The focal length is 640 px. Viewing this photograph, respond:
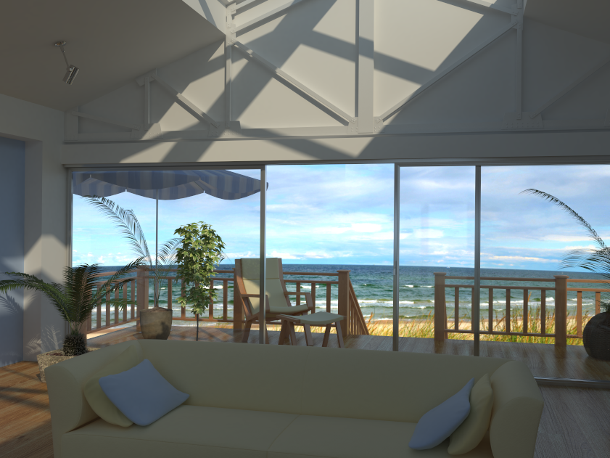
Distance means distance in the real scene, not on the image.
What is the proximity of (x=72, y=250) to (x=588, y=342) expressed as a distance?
516 cm

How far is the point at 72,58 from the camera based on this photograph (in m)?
5.72

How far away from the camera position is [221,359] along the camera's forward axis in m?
3.79

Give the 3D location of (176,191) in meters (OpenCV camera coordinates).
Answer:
(-1.30, -0.38, 6.57)

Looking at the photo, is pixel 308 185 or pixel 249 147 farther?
pixel 308 185

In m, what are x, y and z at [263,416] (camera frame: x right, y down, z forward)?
(-0.22, 1.00, 3.45)

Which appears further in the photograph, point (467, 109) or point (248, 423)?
point (467, 109)

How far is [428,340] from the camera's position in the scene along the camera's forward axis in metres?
5.88

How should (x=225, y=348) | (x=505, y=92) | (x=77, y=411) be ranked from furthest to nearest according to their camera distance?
(x=505, y=92)
(x=225, y=348)
(x=77, y=411)

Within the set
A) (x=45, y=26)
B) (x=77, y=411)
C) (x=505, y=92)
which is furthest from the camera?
(x=505, y=92)

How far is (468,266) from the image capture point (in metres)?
5.79

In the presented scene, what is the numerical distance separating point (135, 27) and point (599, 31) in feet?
12.9

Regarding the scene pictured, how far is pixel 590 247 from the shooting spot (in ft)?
18.1

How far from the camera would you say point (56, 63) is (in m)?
5.71

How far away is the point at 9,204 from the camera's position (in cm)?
632

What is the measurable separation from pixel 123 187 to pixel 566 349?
4.56 m

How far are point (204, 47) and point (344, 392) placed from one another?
13.7 ft

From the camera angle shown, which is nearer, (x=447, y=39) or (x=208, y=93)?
(x=447, y=39)

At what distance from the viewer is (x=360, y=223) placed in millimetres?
12641

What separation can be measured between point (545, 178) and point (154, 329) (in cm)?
408

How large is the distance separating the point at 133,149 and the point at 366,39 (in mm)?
2573

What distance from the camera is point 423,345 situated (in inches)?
232

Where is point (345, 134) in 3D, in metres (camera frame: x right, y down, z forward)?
(0.38, -0.88, 6.02)
